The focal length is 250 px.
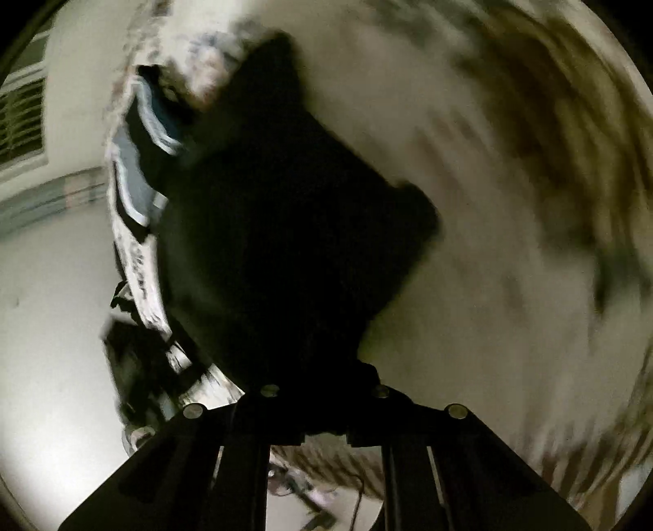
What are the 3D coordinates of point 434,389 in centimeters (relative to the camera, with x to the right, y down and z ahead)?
(8.2, 8.5, 16.0)

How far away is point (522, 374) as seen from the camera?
117 mm

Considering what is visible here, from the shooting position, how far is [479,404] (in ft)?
0.46

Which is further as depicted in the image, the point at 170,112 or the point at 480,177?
the point at 170,112

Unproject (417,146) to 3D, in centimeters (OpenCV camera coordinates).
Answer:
(5.2, -7.2, 12.0)

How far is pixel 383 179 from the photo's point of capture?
0.456 ft

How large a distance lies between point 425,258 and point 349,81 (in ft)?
0.41

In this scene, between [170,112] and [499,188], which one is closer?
[499,188]

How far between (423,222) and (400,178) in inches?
1.15

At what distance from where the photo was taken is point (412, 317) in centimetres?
15.6

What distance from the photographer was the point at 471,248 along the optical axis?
11.9 cm

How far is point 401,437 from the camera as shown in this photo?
0.199ft

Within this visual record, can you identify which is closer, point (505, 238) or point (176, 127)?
point (505, 238)

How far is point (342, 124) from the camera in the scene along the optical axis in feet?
0.47

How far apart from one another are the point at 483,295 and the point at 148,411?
0.28m

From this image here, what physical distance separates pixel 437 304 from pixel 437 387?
6.8cm

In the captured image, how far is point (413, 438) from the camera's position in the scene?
2.33 inches
